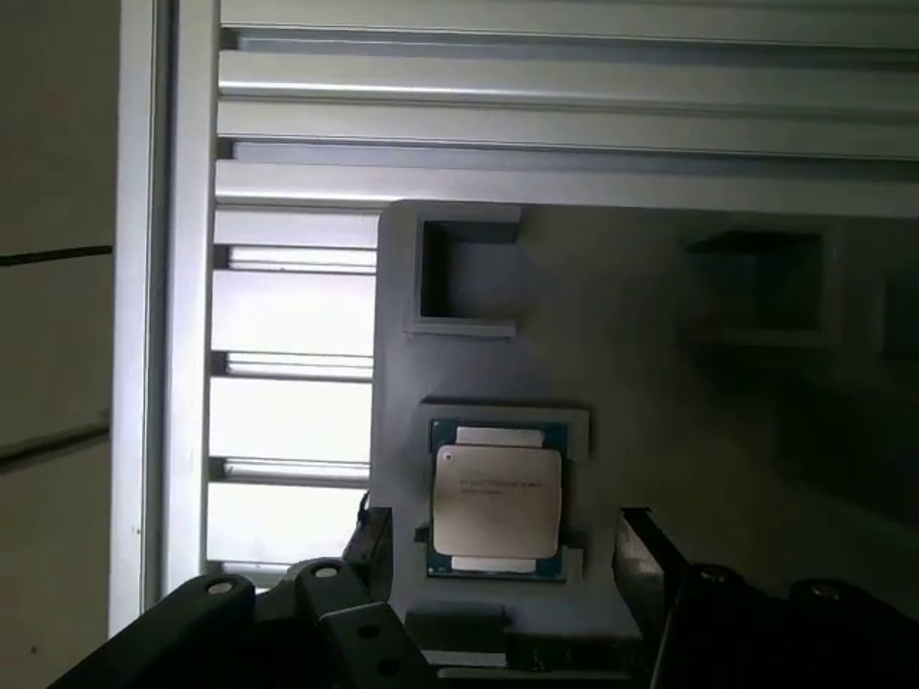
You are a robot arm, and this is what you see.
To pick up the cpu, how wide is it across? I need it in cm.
4.3
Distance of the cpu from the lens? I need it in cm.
18.8
